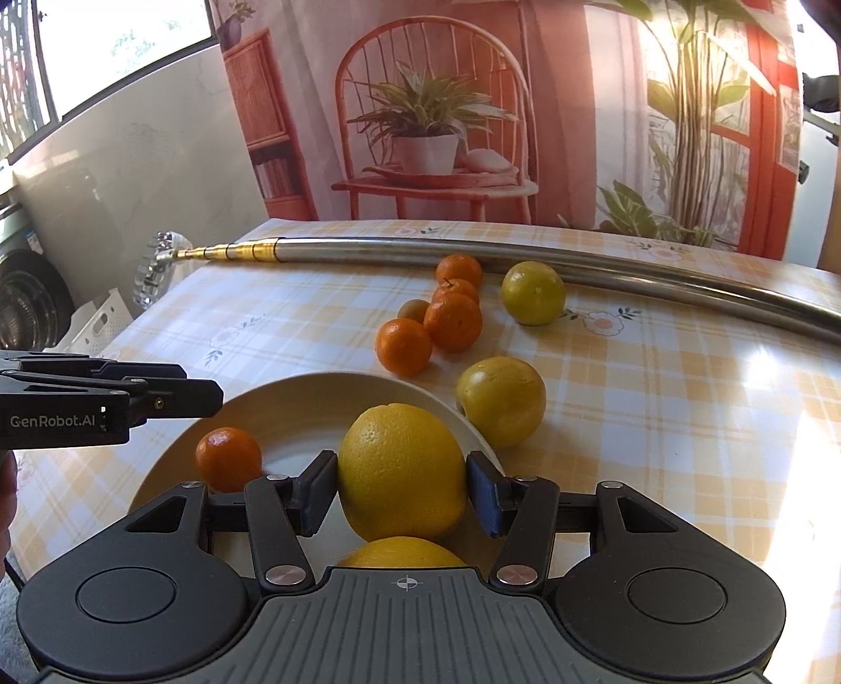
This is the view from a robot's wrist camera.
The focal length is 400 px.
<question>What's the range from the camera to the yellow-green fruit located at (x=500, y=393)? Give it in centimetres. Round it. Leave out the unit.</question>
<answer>18</answer>
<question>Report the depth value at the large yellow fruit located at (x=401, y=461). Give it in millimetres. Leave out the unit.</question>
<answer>123</answer>
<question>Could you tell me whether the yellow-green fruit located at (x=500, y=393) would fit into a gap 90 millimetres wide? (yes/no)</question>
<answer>Yes</answer>
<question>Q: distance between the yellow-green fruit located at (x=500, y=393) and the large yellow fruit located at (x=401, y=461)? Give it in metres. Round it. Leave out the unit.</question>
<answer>0.08</answer>
